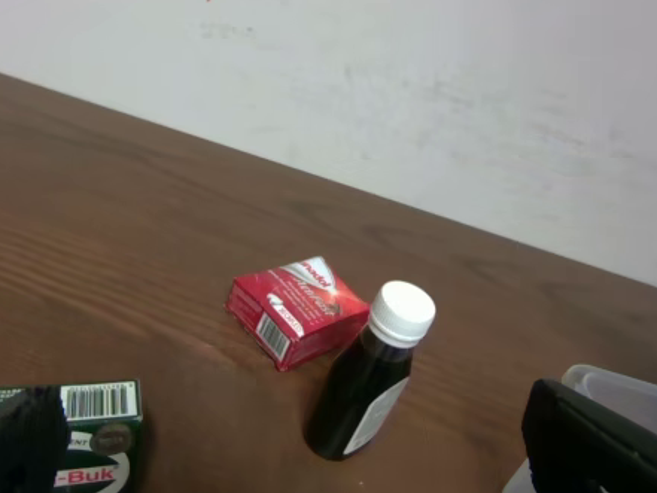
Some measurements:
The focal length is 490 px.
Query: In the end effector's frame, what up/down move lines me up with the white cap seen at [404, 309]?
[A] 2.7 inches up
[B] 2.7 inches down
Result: B
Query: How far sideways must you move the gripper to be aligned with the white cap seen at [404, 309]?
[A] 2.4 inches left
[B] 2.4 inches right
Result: B
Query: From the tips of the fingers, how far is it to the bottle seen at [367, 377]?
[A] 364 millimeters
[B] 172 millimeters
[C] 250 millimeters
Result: B
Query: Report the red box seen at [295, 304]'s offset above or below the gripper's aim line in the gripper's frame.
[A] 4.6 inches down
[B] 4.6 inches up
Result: A
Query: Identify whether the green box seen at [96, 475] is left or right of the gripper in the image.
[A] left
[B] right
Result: A
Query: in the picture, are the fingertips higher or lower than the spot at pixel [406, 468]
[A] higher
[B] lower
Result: A
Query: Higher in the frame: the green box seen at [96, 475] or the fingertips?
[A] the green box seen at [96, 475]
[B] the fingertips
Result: B
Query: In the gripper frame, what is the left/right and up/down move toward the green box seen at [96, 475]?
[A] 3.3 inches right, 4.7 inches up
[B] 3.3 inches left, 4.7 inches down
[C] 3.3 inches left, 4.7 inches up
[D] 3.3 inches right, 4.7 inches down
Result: B
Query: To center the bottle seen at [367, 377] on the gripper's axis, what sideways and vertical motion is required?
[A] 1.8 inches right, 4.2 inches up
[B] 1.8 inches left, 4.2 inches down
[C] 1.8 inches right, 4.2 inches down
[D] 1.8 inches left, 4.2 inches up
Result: C
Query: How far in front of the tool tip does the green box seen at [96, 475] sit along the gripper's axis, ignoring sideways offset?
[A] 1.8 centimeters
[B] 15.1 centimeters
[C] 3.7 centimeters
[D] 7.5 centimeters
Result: D
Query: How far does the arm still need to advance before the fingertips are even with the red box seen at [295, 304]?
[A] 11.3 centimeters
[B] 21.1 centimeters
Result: B
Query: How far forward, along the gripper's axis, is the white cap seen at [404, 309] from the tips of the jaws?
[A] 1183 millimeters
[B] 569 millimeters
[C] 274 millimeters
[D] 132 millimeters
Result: D
